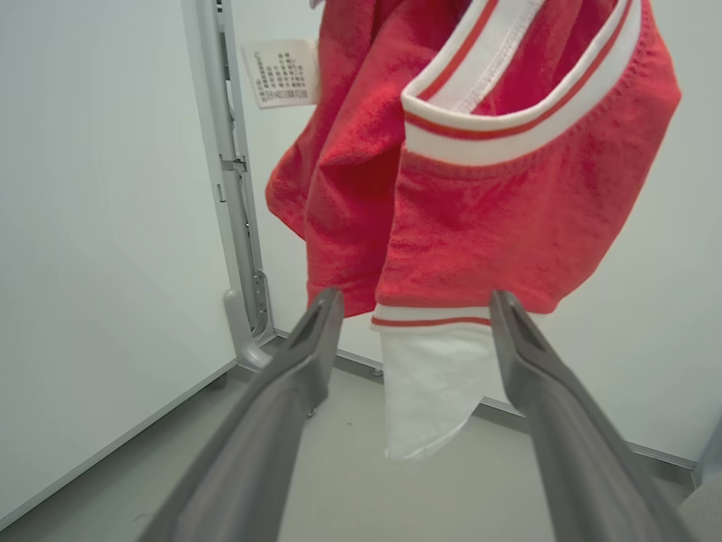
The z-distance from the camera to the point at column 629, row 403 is 56.8 centimeters.
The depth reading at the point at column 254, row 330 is 96.8 centimeters.
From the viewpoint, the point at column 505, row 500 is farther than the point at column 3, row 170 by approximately 9.0 centimeters.
